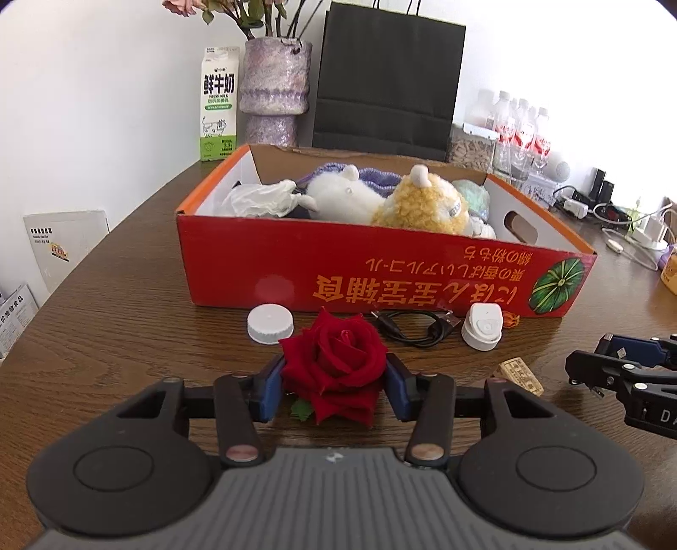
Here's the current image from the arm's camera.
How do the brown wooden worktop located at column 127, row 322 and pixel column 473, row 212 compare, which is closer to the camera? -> brown wooden worktop located at column 127, row 322
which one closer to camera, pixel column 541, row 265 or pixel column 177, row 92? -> pixel column 541, row 265
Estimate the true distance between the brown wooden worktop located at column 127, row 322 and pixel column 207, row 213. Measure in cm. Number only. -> 10.0
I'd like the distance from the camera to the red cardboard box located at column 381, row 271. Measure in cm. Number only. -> 20.0
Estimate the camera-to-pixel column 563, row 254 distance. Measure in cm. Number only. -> 19.9
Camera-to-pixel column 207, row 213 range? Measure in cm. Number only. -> 21.0
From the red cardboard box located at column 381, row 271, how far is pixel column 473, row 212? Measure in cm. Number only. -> 21.4
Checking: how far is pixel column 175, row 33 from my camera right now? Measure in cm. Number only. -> 46.9
